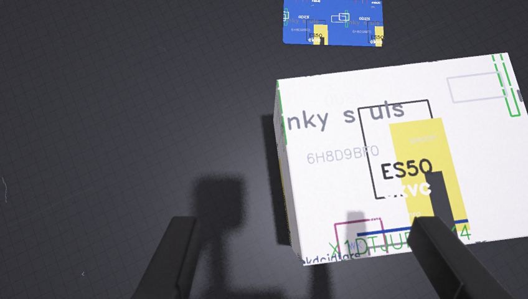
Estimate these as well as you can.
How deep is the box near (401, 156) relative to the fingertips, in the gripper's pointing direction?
6.0 cm
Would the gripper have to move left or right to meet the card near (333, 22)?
Right
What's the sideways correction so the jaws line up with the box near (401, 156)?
Right by 5.9 cm
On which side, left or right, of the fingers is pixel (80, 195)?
Left
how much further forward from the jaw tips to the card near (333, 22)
20.1 cm
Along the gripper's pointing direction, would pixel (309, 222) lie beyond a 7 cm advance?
No
